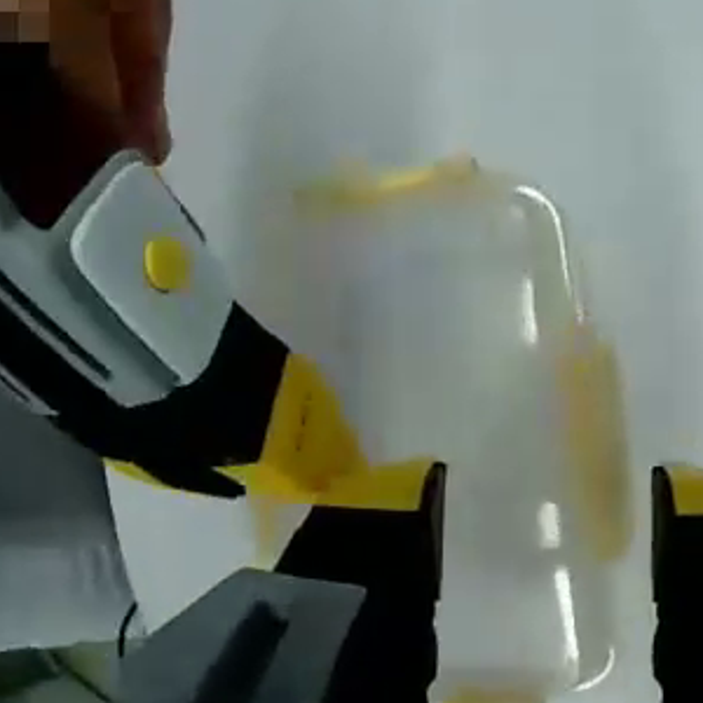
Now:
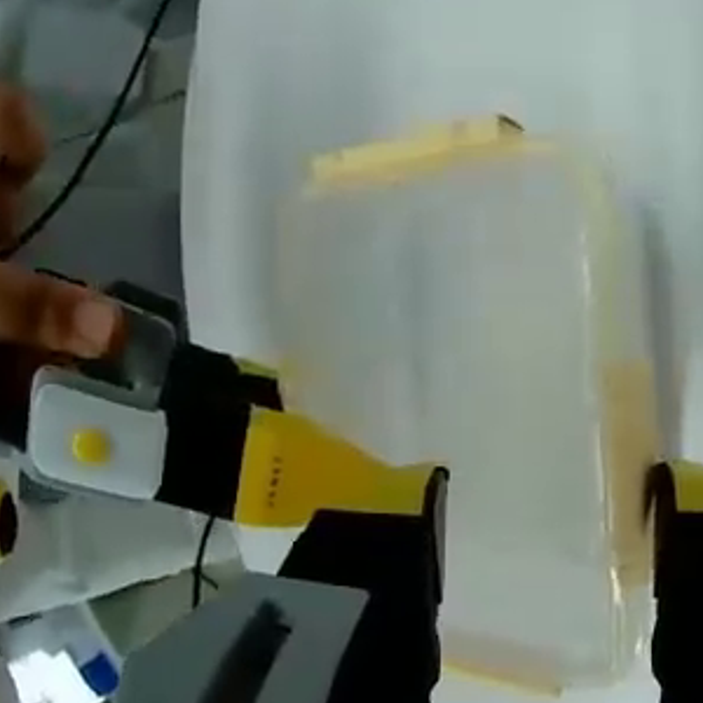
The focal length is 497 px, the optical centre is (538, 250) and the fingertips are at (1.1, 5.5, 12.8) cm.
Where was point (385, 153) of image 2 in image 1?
[366, 179]
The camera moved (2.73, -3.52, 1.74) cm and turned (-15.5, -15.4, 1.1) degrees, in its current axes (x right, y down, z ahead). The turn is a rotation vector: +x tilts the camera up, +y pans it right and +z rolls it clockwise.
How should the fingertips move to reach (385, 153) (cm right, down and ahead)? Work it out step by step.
Same point in image 1: (366, 179)
Lens distortion: small
Corrected for the turn = (366, 179) rotated by (15.5, 15.4, -1.1) degrees = (497, 43)
Shift in x = 497 - 385 = 112 px
Pixels from centre = 497 - 538 = -41 px
Depth = (focal length * move right - pixels from centre * move ahead) / shift = (497 * 2.73 - (-41) * 1.74) / 112 = (1356.81 - (-71.34)) / 112 = 1428.15 / 112 = 12.8 cm
Right of the camera ~ -4.1 cm
Down from the camera ~ -2.6 cm
From the fingertips = (right, down, depth) - fingertips = (-4.1, -2.6, 12.8) - (1.1, 5.5, 12.8) = (-5.2, -8.1, 0.0) cm
Between the fingers? no
